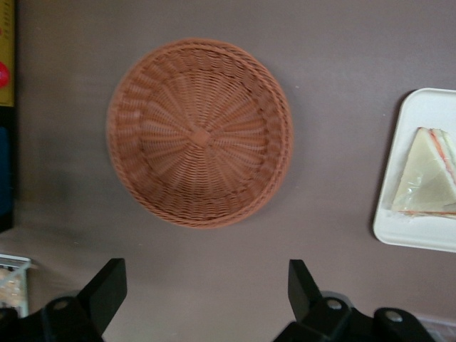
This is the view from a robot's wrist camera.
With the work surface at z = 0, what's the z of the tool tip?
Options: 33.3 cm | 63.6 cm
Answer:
33.3 cm
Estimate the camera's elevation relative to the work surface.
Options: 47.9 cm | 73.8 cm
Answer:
47.9 cm
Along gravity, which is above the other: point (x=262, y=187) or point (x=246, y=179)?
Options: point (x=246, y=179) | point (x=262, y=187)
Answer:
point (x=262, y=187)
